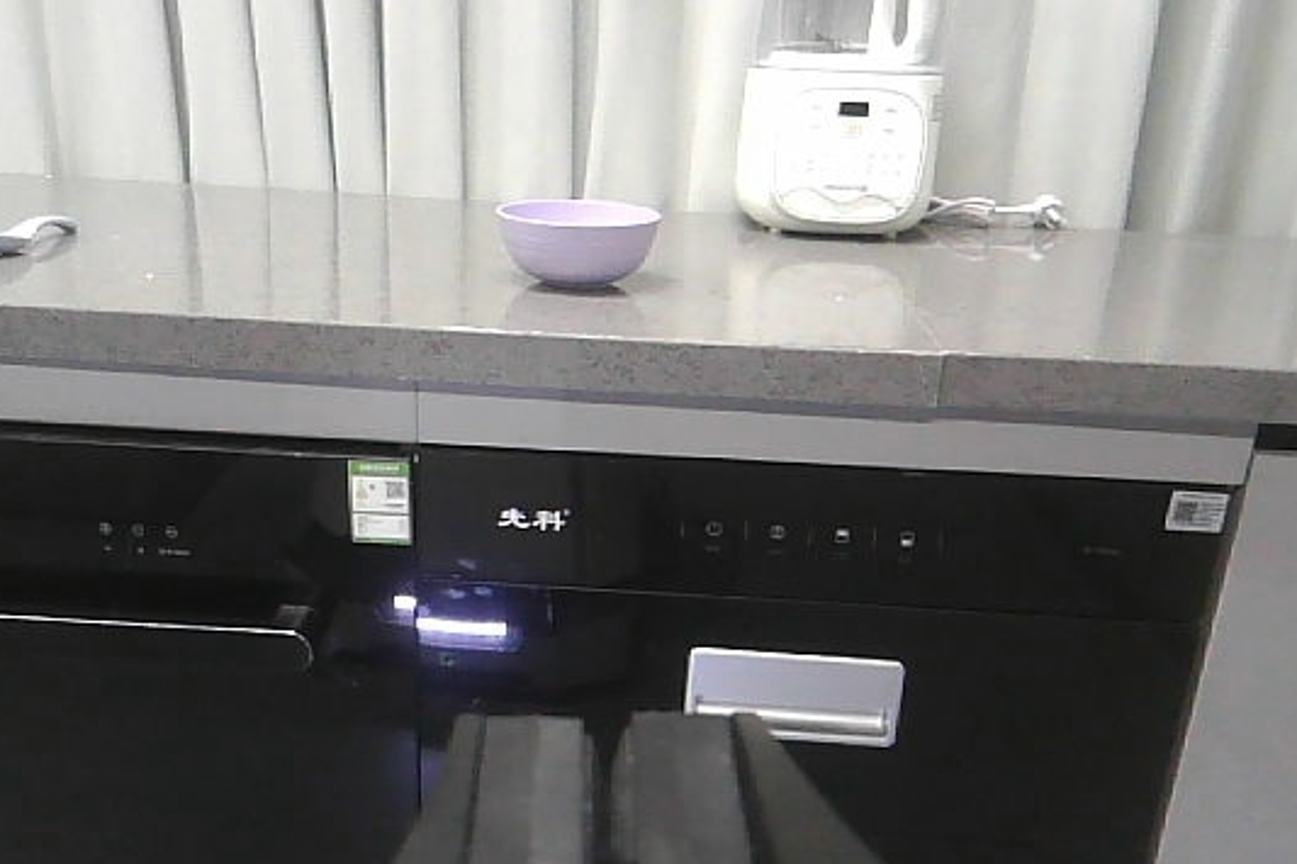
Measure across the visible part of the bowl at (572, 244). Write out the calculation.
Real size ≈ 11.7 cm
Edges: (504, 244), (653, 244)
Apparent size = 653 - 504 = 149 px
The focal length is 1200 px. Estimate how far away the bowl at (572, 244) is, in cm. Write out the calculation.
Distance = focal length * real size / apparent size = 1200 * 11.7 / 149 = 94.2 cm
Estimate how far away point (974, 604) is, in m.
0.891
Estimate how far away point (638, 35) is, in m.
1.352
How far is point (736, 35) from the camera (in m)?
1.339
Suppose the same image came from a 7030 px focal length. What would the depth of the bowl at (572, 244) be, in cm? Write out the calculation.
Distance = focal length * real size / apparent size = 7030 * 11.7 / 149 = 552.0 cm
